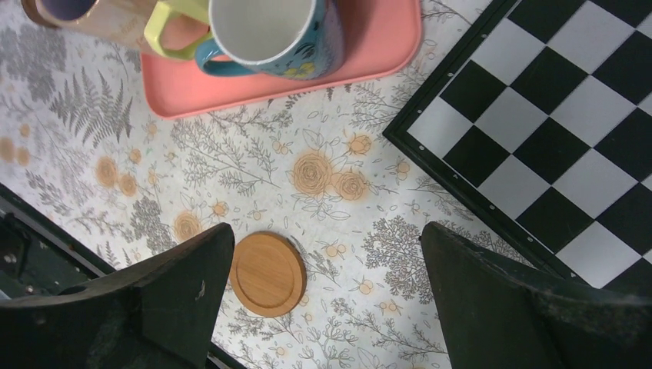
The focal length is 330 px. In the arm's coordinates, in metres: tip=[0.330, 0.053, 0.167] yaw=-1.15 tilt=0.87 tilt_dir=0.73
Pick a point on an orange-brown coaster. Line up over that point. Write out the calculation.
Orange-brown coaster: pixel (267, 268)
Spot straight below the gripper: (392, 198)
Error right in the picture ≈ -0.128 m
Error up in the picture ≈ -0.075 m
Picture right, in the arm's axes = (cos(yaw), sin(yaw)) = (cos(-1.15), sin(-1.15)) = (0.408, -0.913)
Picture up, in the arm's axes = (-sin(yaw), cos(yaw)) = (0.913, 0.408)
Move = error right × picture right + error up × picture up = -0.128 × (0.408, -0.913) + (-0.075) × (0.913, 0.408) = (-0.121, 0.086) m
New position = tip + move = (0.330, 0.053) + (-0.121, 0.086) = (0.209, 0.139) m
Distance to move = √((-0.121)² + 0.086²) = 0.148 m
Already lined up (within 0.02 m)? 0.148 ≥ 0.02, so no
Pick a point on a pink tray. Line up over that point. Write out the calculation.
Pink tray: pixel (381, 22)
Spot straight below the gripper: (392, 198)
Error right in the picture ≈ -0.008 m
Error up in the picture ≈ 0.155 m
Picture right, in the arm's axes = (cos(yaw), sin(yaw)) = (cos(-1.15), sin(-1.15)) = (0.408, -0.913)
Picture up, in the arm's axes = (-sin(yaw), cos(yaw)) = (0.913, 0.408)
Move = error right × picture right + error up × picture up = -0.008 × (0.408, -0.913) + 0.155 × (0.913, 0.408) = (0.138, 0.071) m
New position = tip + move = (0.330, 0.053) + (0.138, 0.071) = (0.468, 0.124) m
Distance to move = √(0.138² + 0.071²) = 0.155 m
Already lined up (within 0.02 m)? 0.155 ≥ 0.02, so no
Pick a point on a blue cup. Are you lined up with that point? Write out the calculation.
Blue cup: pixel (279, 36)
Spot straight below the gripper: (392, 198)
Error right in the picture ≈ -0.069 m
Error up in the picture ≈ 0.125 m
Picture right, in the arm's axes = (cos(yaw), sin(yaw)) = (cos(-1.15), sin(-1.15)) = (0.408, -0.913)
Picture up, in the arm's axes = (-sin(yaw), cos(yaw)) = (0.913, 0.408)
Move = error right × picture right + error up × picture up = -0.069 × (0.408, -0.913) + 0.125 × (0.913, 0.408) = (0.086, 0.114) m
New position = tip + move = (0.330, 0.053) + (0.086, 0.114) = (0.416, 0.167) m
Distance to move = √(0.086² + 0.114²) = 0.143 m
Lined up (within 0.02 m)? 0.143 ≥ 0.02, so no
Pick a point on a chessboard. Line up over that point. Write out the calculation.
Chessboard: pixel (521, 126)
Spot straight below the gripper: (392, 198)
Error right in the picture ≈ 0.099 m
Error up in the picture ≈ 0.058 m
Picture right, in the arm's axes = (cos(yaw), sin(yaw)) = (cos(-1.15), sin(-1.15)) = (0.408, -0.913)
Picture up, in the arm's axes = (-sin(yaw), cos(yaw)) = (0.913, 0.408)
Move = error right × picture right + error up × picture up = 0.099 × (0.408, -0.913) + 0.058 × (0.913, 0.408) = (0.093, -0.067) m
New position = tip + move = (0.330, 0.053) + (0.093, -0.067) = (0.423, -0.014) m
Distance to move = √(0.093² + (-0.067)²) = 0.115 m
Already lined up (within 0.02 m)? 0.115 ≥ 0.02, so no
